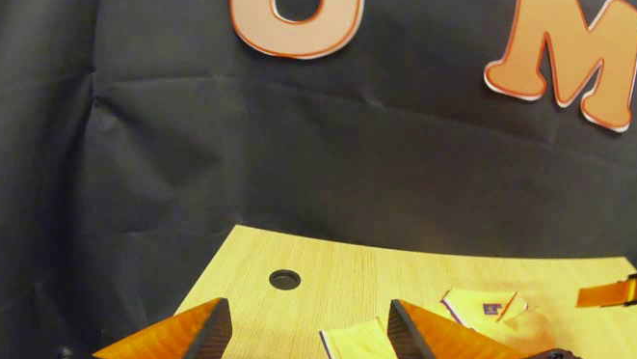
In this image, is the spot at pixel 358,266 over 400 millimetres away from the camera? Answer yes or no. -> yes
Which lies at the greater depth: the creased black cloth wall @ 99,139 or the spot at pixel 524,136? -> the creased black cloth wall @ 99,139
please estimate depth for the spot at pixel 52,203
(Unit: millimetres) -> approximately 433 millimetres
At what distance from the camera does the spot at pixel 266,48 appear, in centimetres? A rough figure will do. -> approximately 49 centimetres
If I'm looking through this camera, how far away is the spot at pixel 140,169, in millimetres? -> approximately 562 millimetres
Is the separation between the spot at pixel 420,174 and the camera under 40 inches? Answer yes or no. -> yes
